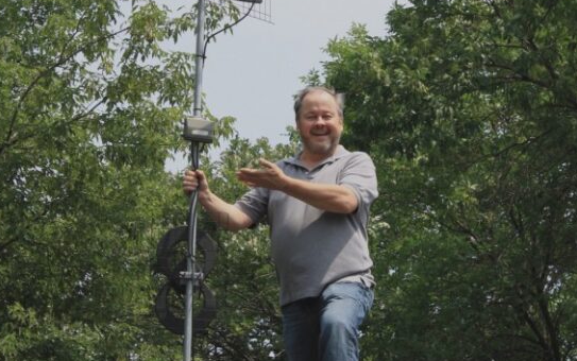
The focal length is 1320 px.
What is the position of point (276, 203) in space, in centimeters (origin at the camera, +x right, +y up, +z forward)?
(-4, -8, 449)

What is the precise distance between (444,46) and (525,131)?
1.99m

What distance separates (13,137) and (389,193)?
6620 millimetres

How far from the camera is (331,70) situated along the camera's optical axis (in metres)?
23.3

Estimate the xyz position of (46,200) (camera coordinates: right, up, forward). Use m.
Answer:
(-3.21, -0.26, 17.42)

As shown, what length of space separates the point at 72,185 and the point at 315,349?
1320cm

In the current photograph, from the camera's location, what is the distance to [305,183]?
417 centimetres

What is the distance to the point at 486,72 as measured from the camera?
15.7 m

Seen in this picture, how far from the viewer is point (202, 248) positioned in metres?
6.21

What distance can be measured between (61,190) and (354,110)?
4007mm

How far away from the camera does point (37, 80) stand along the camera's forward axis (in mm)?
17442

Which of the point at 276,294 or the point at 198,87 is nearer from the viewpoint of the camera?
the point at 198,87

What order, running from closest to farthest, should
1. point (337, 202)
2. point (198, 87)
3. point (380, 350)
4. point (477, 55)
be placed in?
1. point (337, 202)
2. point (198, 87)
3. point (477, 55)
4. point (380, 350)

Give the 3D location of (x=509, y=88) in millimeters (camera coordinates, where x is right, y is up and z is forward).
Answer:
(2693, 1120, 16032)

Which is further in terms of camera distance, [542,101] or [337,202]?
[542,101]

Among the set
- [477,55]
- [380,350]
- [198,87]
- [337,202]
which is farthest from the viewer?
[380,350]

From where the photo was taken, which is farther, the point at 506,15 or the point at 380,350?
the point at 380,350

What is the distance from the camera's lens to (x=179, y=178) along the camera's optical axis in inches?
917

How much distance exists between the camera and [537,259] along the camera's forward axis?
56.7 ft

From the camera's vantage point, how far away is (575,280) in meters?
16.9

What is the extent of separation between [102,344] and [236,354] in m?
7.75

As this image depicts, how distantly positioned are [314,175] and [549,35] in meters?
11.7

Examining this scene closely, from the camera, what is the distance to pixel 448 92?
15.6 m
